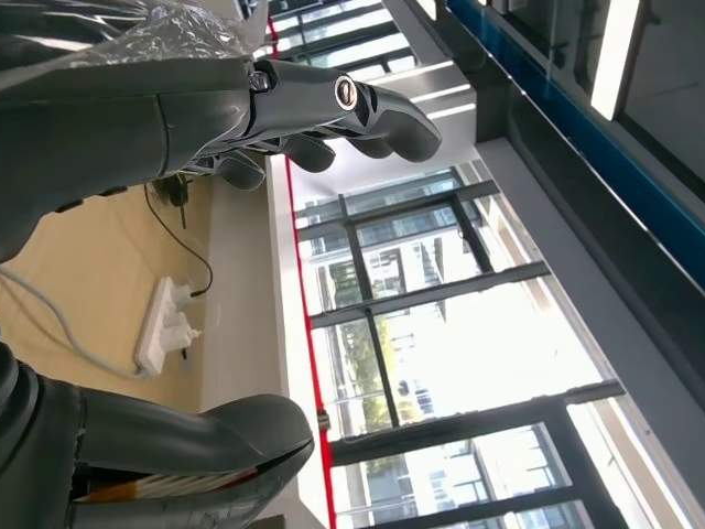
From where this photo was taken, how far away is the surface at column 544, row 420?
The camera is 3.252 meters from the surface at column 544, row 420.
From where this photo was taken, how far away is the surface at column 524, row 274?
The camera is 3.928 meters from the surface at column 524, row 274.
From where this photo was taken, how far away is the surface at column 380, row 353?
The camera is 3.859 meters from the surface at column 380, row 353.
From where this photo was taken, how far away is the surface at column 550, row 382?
The camera is 3.489 meters from the surface at column 550, row 382.
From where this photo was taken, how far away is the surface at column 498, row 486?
The camera is 3.100 meters from the surface at column 498, row 486.
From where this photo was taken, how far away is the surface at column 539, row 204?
The camera is 3.771 meters from the surface at column 539, row 204.
